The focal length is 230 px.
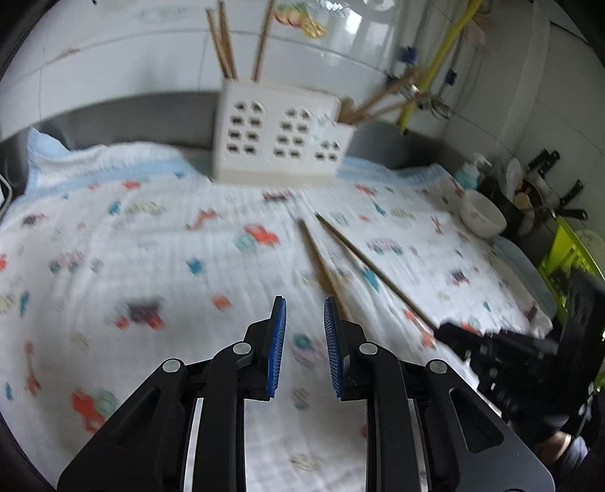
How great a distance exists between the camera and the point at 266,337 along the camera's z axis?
0.087 meters

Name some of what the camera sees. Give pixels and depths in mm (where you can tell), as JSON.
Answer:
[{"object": "free chopstick", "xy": [321, 261], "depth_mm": 236}, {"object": "green rack", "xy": [567, 250]}, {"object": "held chopstick", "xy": [378, 273], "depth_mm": 246}]

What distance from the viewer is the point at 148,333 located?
5.39 inches

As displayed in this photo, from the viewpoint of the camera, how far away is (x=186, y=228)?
22.4 centimetres

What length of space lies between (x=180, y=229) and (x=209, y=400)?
0.676 ft

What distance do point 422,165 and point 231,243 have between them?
59.1 cm

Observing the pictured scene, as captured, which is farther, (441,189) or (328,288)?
(441,189)

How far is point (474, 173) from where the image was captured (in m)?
0.450

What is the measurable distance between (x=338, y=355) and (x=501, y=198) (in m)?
0.618

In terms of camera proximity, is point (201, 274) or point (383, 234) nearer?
point (201, 274)

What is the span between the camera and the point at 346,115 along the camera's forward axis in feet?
0.952

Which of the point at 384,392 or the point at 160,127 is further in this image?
the point at 160,127

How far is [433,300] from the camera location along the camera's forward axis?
24.1 cm

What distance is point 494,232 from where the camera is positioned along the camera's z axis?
37.8cm

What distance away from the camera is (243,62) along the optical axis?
0.285m

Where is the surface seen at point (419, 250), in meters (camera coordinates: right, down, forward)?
(0.164, 0.008, 0.307)

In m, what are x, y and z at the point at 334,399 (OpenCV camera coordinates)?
(0.021, 0.112, 0.141)

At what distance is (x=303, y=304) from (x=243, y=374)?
129 millimetres
